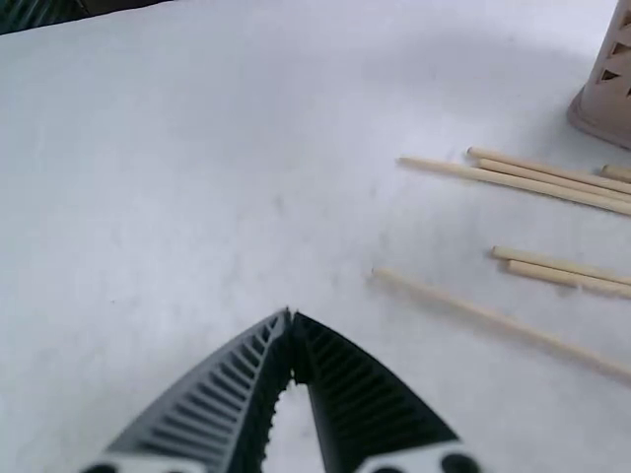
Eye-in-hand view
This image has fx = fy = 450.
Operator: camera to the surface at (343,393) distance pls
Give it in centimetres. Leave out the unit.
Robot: 10.3
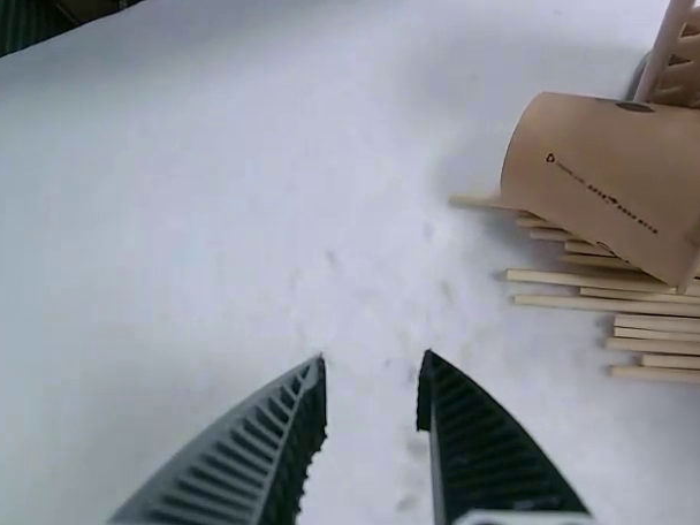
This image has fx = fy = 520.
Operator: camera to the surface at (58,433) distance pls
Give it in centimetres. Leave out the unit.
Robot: 26.3
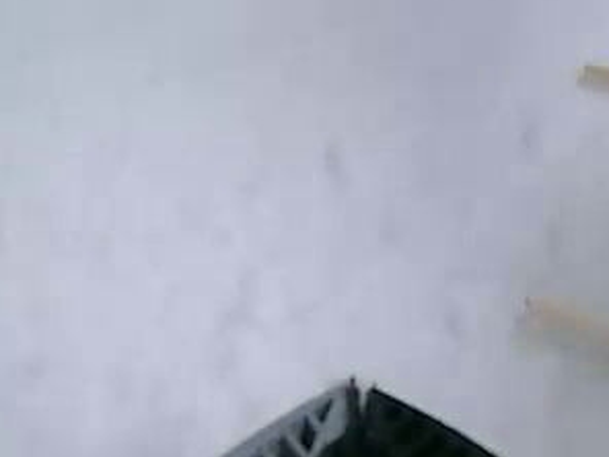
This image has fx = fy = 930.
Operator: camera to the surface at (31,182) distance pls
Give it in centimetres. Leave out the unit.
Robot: 24.2
